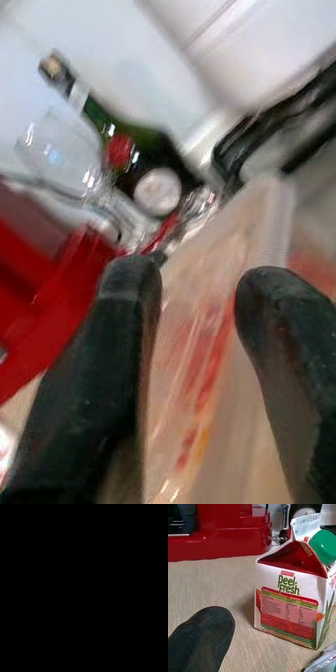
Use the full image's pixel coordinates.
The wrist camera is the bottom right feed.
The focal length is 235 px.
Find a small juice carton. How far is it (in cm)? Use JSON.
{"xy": [298, 595], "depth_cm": 19.9}
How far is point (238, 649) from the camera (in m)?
0.211
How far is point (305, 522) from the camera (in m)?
0.201
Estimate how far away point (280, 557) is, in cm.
20.0
